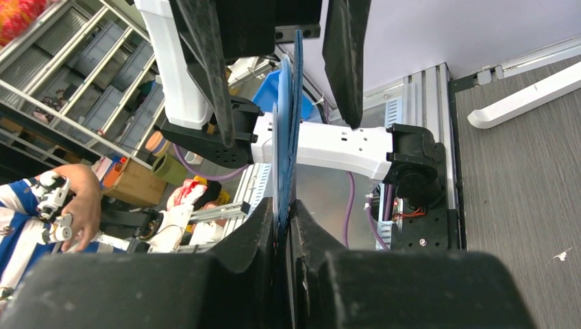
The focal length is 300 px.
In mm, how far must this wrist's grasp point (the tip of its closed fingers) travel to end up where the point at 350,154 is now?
269

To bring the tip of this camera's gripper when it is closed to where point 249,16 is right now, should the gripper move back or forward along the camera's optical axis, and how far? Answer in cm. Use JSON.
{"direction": "forward", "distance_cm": 3.1}

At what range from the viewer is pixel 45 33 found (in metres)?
3.14

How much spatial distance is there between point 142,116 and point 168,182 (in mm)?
875

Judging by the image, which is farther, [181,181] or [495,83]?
[181,181]

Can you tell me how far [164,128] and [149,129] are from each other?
3.49m

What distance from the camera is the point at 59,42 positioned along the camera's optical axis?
10.587ft

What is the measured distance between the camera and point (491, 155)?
18.21 inches

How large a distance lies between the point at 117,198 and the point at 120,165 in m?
0.36

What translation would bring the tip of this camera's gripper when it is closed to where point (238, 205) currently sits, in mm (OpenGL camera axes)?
(-129, -84, -665)

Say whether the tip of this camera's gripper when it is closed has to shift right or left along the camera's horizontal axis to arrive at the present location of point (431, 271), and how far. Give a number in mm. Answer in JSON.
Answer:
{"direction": "right", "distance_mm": 19}

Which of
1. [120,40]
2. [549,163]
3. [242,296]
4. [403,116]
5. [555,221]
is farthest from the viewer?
[120,40]

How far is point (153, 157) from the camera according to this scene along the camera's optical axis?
3.45 meters

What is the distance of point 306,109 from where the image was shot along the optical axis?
77.7cm

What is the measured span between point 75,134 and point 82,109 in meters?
0.30

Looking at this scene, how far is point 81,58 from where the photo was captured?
10.901 feet

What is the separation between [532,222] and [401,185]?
17.0 cm

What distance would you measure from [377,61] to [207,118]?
44.8 centimetres

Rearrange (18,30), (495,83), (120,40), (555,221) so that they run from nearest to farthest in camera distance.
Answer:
(555,221)
(495,83)
(18,30)
(120,40)

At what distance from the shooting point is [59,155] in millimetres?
3415

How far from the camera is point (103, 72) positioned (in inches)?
136.27

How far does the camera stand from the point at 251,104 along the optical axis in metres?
0.44

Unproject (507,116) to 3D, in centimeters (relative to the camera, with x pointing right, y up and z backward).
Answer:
(35.1, 8.3, -46.7)

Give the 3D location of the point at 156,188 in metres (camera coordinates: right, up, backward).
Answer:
(-1.481, -0.234, -3.359)

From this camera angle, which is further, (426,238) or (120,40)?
(120,40)

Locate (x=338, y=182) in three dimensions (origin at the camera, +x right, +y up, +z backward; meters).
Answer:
(0.112, -0.031, -0.647)

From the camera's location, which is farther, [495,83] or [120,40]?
[120,40]
